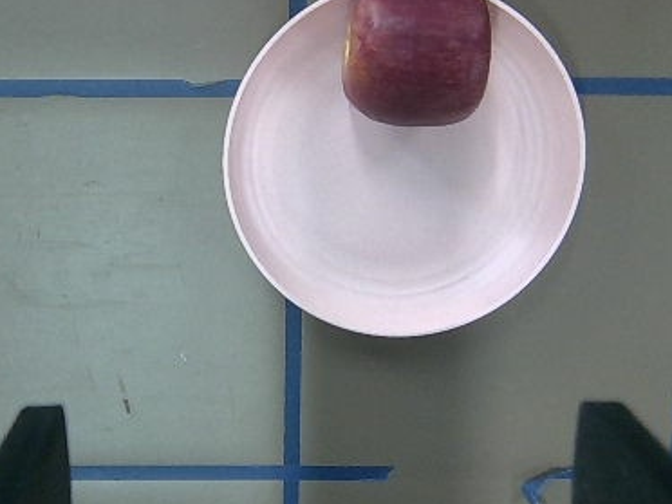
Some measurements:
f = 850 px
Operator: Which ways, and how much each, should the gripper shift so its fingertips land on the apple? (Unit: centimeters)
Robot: right 6 centimetres, up 7 centimetres, forward 26 centimetres
